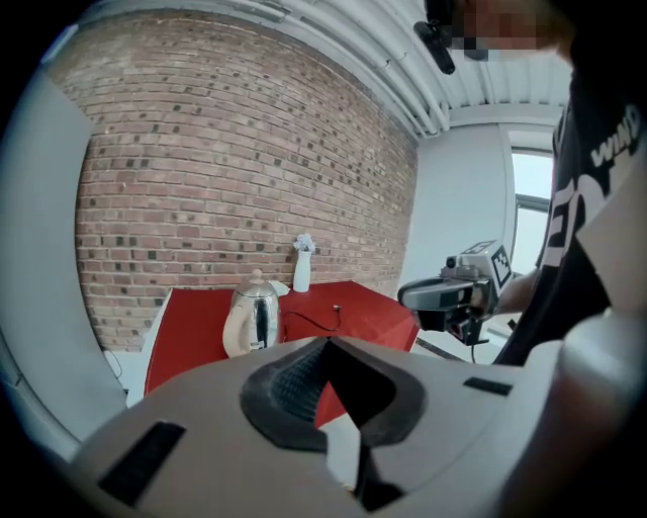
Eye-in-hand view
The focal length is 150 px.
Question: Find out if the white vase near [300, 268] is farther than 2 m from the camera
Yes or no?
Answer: No.

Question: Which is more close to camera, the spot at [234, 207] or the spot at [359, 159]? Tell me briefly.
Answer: the spot at [234, 207]

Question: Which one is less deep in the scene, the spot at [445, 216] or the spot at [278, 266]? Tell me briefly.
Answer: Pretty sure it's the spot at [278, 266].

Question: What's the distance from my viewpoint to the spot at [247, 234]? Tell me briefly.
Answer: Roughly 0.650 m from the viewpoint.

